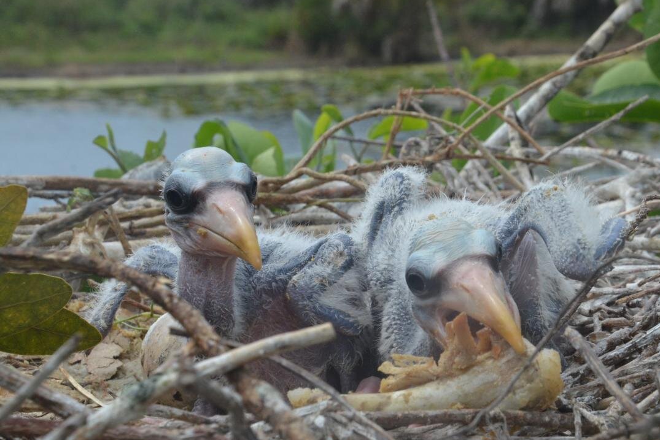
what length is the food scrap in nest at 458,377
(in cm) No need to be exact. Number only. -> 11
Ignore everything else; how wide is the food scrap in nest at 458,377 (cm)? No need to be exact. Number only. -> 3
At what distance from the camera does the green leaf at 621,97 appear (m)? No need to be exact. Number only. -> 0.82
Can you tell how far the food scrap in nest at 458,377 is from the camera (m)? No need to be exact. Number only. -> 0.52
